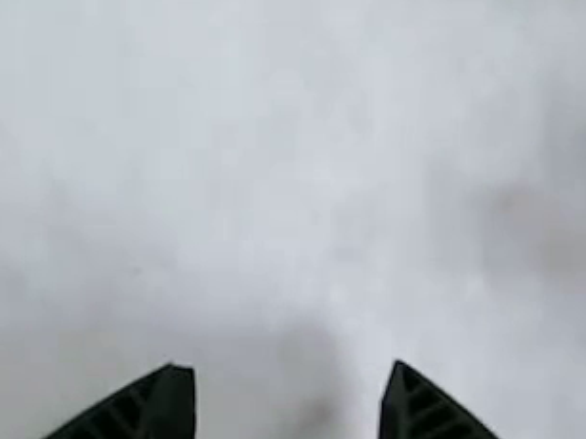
Pixel (272, 8) is how far from the camera? Report lengths in inches. Leave out the unit. Answer: 6
Pixel (502, 342) is how far from the camera? Report lengths in inches. Leave out the unit. Answer: 5
Pixel (283, 170) is how far from the camera? Report lengths in inches. Leave out the unit. Answer: 5
Pixel (371, 58) is how far from the camera? Report lengths in inches. Leave out the unit. Answer: 6
Pixel (46, 359) is how far from the camera? Report lengths in inches. Leave out the unit. Answer: 5
Pixel (380, 300) is how far from the camera? Report lengths in inches. Leave out the unit. Answer: 5
I need to know if pixel (481, 197) is closer than 10 inches to the camera. Write 1 for yes and 0 for no. Answer: 1
How far do you reckon pixel (371, 58) is from pixel (283, 170)? Report lengths in inches. Leave out the unit. Answer: 1
